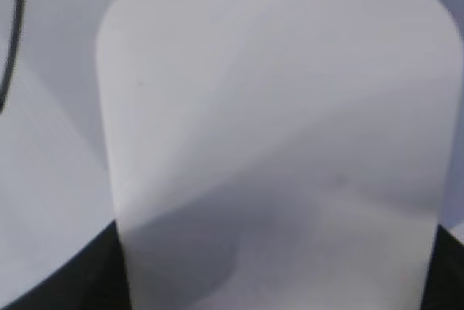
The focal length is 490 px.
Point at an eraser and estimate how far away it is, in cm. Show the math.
Position in the image: (283, 136)
Edge pixels: (111, 179), (444, 179)
Size in the image = 444 - 111 = 333 px
Actual size ~ 6.2 cm
Depth = focal length * actual size / size in the image = 490 * 6.2 / 333 = 9.1 cm
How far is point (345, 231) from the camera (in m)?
0.094
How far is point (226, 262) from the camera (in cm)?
9.7
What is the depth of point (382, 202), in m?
0.091
